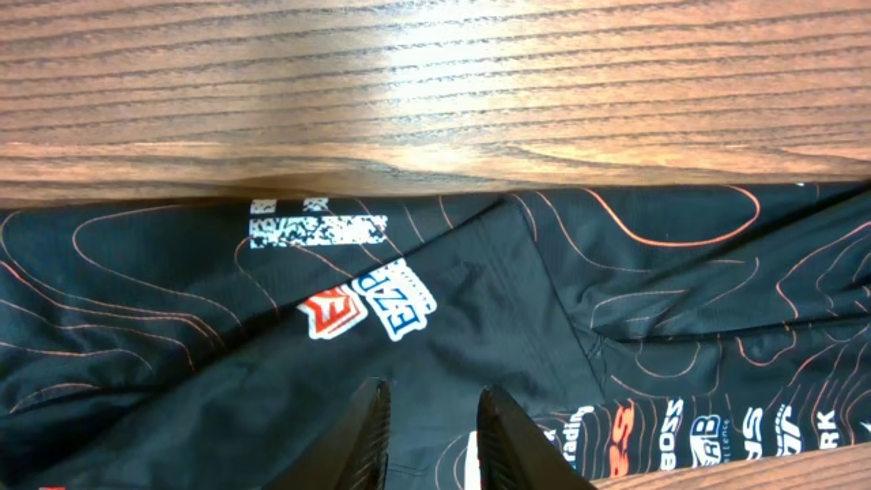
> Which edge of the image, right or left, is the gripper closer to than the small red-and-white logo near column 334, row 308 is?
Right.
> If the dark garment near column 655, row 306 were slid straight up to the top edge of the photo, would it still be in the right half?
Yes.
